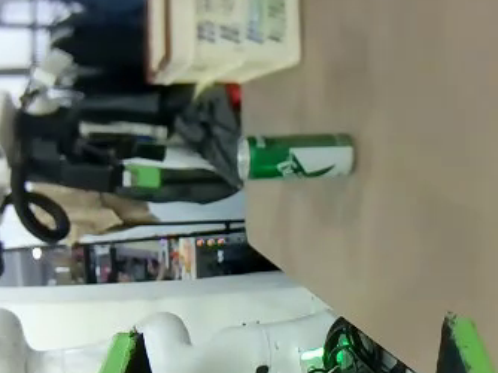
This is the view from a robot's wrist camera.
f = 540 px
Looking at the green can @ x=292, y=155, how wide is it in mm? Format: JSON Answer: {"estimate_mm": 49}
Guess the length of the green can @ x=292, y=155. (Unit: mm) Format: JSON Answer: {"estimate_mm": 137}
